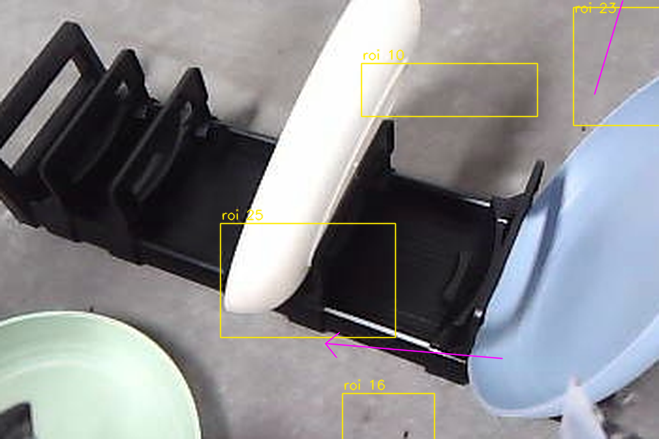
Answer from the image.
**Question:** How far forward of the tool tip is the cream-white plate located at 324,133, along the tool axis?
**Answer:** 23.6 cm.

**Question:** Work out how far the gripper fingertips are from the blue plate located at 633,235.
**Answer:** 32.9 cm.

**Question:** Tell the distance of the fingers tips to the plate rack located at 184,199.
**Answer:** 44.9 cm.

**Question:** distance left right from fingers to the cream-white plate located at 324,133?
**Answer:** Right by 0.7 cm.

